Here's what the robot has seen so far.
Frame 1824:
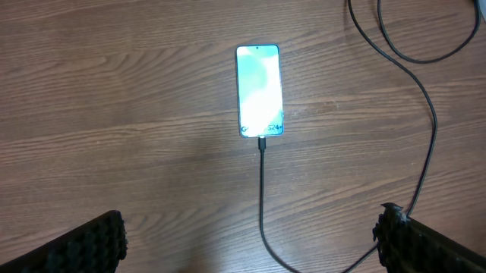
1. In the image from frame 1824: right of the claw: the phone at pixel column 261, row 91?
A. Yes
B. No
A. Yes
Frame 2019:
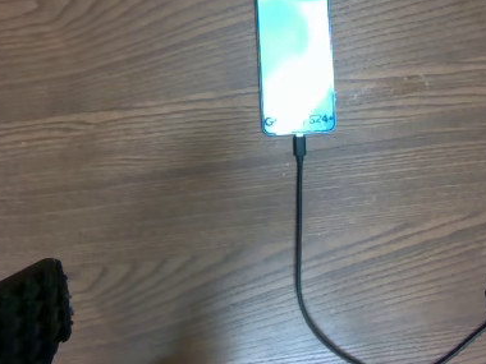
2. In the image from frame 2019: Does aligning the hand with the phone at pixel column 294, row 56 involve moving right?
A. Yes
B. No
A. Yes
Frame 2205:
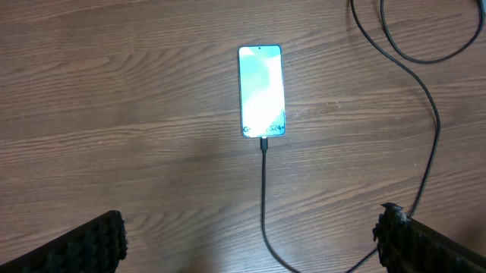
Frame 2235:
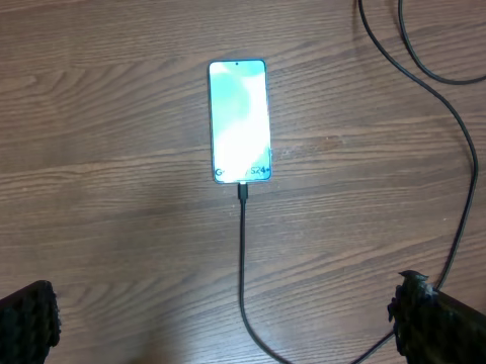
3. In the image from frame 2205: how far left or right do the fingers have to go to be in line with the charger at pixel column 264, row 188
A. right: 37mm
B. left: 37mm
A. right: 37mm
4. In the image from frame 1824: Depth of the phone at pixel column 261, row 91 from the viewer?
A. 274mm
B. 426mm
B. 426mm
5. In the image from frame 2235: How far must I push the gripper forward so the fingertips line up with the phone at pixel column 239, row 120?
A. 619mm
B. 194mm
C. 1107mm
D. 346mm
D. 346mm
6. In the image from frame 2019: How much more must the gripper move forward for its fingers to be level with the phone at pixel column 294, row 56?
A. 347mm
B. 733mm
A. 347mm
